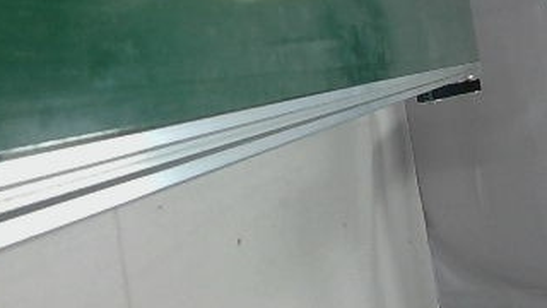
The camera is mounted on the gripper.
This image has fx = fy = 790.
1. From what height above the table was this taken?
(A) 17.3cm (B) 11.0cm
(B) 11.0cm
